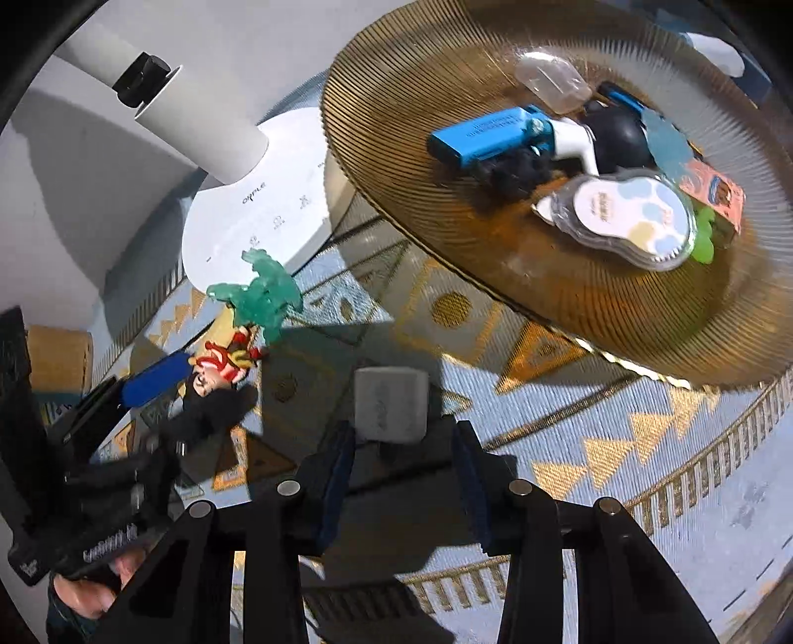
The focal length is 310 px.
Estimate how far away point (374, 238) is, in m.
0.16
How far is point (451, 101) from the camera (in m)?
0.14
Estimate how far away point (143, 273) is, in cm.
23.1
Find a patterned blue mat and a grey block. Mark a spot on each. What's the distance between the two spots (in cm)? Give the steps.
Patterned blue mat: pixel (645, 446), depth: about 10.5 cm
Grey block: pixel (392, 404), depth: about 11.7 cm
Gap in the image plane: about 12.2 cm
Depth gap = 11.7 - 10.5 = 1.2 cm
Straight-line distance = sqrt(gap in the image plane^2 + depth gap^2) = sqrt(12.2^2 + 1.2^2) = 12.3 cm
